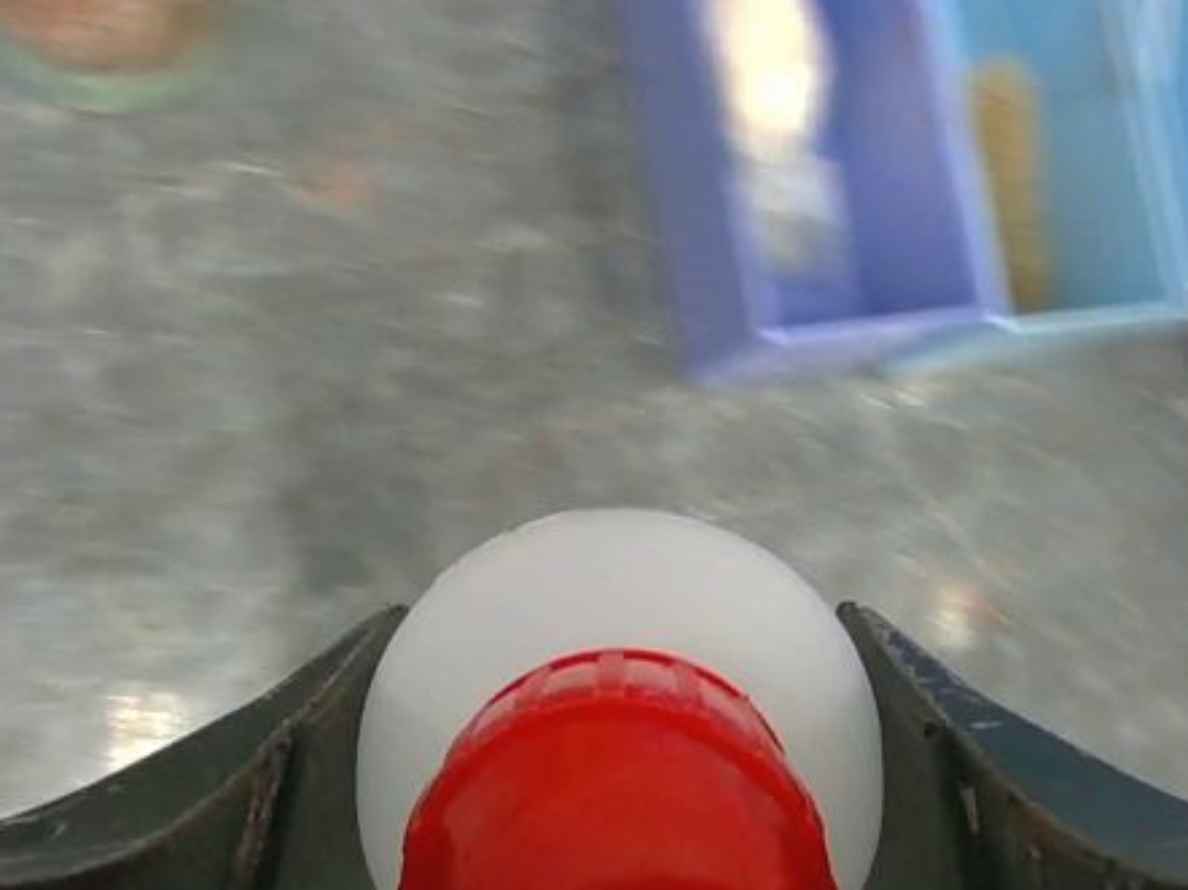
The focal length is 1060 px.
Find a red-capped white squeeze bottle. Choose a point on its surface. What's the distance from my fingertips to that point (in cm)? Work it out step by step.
Where the fingertips would meet: pixel (626, 630), depth ≈ 14.9 cm
Red-capped white squeeze bottle: pixel (619, 764), depth ≈ 7.7 cm
Ahead = object depth − fingertip depth = 7.7 − 14.9 = -7.2 cm
Right of the fingertips ≈ 0.0 cm
Down from the fingertips ≈ 0.1 cm
Straight-line distance = √(ahead² + right² + down²) = √((-7.2)² + 0.0² + 0.1²) = 7.2 cm
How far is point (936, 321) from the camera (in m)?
0.30
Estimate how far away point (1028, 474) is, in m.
0.39
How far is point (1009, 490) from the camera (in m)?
0.39
